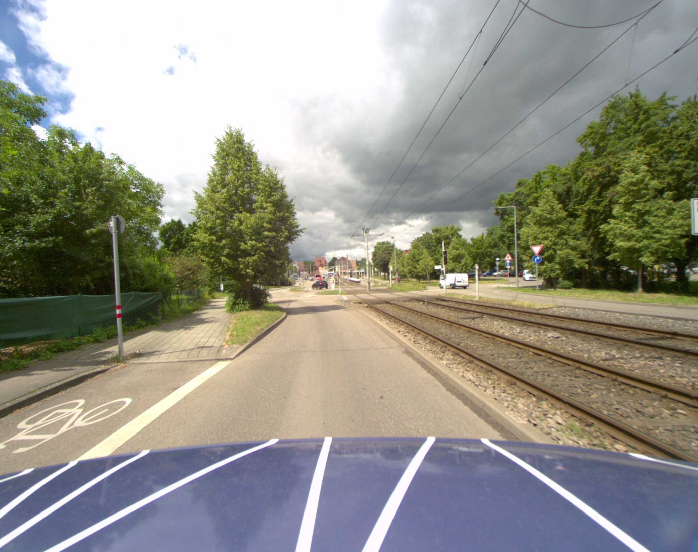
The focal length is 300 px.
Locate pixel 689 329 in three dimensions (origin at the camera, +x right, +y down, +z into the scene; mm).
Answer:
(8630, 1373, 8353)

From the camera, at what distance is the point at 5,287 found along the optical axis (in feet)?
29.0

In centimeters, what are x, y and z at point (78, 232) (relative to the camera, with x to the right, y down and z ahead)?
(-862, -138, 915)

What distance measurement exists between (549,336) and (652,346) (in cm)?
191

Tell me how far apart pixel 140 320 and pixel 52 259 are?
3.28 metres

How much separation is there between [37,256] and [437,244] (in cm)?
7301

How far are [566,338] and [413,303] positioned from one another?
11722mm

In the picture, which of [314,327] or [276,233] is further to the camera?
[276,233]

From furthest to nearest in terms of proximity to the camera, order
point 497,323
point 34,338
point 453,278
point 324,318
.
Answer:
point 453,278, point 324,318, point 497,323, point 34,338

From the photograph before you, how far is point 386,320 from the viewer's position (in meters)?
12.7

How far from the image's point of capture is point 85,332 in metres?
7.10

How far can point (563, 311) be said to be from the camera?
41.4 feet

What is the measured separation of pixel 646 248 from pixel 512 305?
824 cm

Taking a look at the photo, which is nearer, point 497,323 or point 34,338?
point 34,338

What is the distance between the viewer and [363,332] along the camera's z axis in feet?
31.2

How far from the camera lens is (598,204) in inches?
972

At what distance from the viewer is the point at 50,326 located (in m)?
6.06

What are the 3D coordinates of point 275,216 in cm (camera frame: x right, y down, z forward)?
(-383, -305, 1545)

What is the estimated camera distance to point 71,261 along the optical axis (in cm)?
952

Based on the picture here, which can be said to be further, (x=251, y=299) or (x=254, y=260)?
(x=251, y=299)

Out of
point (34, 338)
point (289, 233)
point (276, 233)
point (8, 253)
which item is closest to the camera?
point (34, 338)

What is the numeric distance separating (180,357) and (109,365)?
4.35 ft

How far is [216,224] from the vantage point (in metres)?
13.7
